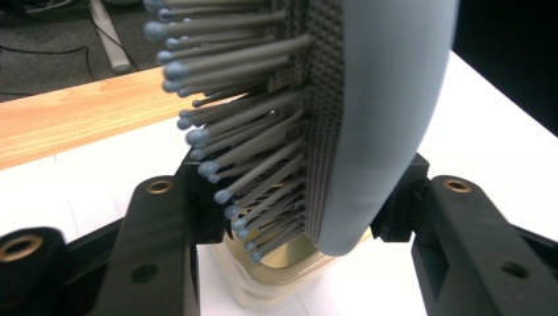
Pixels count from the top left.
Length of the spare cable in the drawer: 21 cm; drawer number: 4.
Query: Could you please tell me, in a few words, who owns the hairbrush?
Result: Sorry, the photo can't show that.
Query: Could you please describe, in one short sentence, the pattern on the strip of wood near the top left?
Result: It has a light wood grain with fine streaks running along its length.
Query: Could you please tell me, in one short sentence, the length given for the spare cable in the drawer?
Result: The spare cable in the drawer is given as 21 cm long.
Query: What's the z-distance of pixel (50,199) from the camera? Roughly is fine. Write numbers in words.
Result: Two hundred twenty-two millimetres.
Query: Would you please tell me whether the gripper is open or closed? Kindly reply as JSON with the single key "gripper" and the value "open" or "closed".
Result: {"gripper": "open"}
